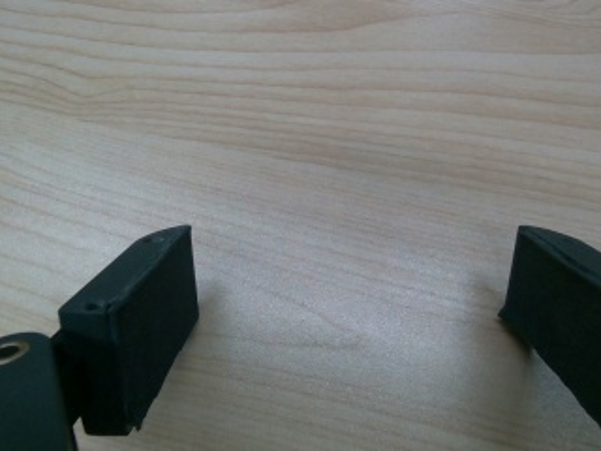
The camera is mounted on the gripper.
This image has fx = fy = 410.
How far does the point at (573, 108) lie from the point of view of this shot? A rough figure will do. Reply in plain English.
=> Seen from the camera, the point at (573, 108) lies at a depth of 5 in.
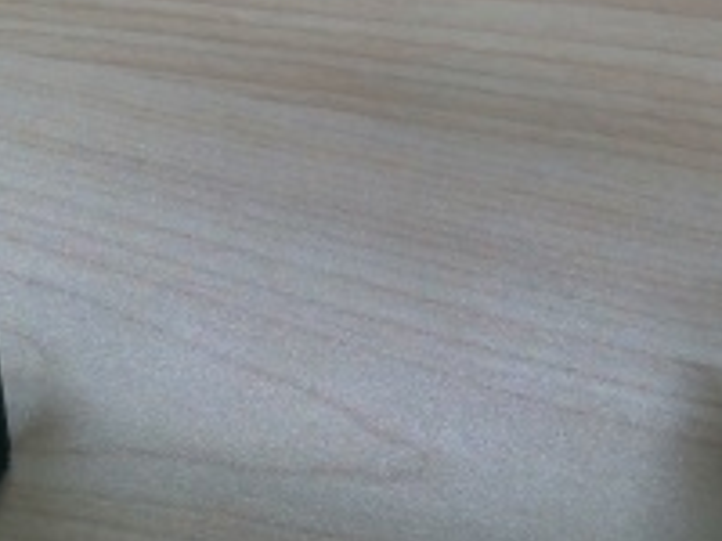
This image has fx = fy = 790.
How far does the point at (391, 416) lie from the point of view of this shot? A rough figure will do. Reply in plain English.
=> Seen from the camera, the point at (391, 416) lies at a depth of 4 in.
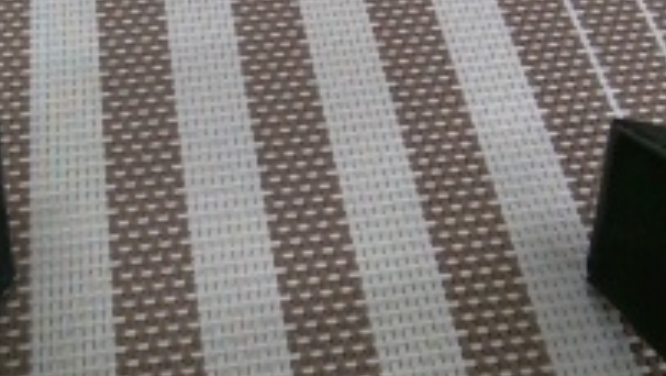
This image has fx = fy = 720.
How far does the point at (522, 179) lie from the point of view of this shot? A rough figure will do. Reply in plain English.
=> Seen from the camera, the point at (522, 179) lies at a depth of 4 in.
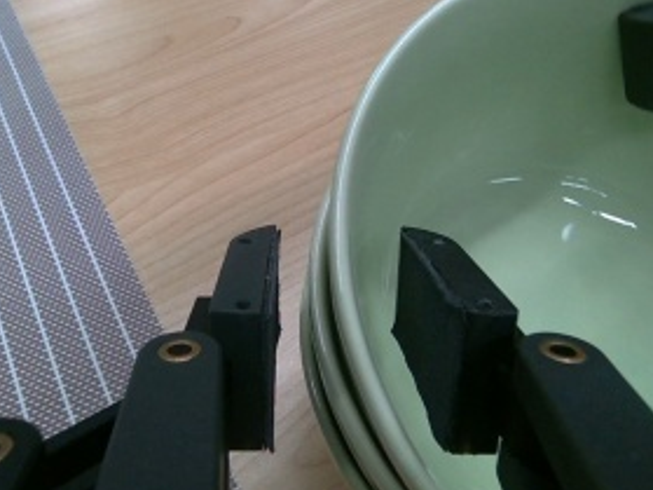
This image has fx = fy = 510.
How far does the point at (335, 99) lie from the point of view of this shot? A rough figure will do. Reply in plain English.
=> Seen from the camera, the point at (335, 99) lies at a depth of 10 in.
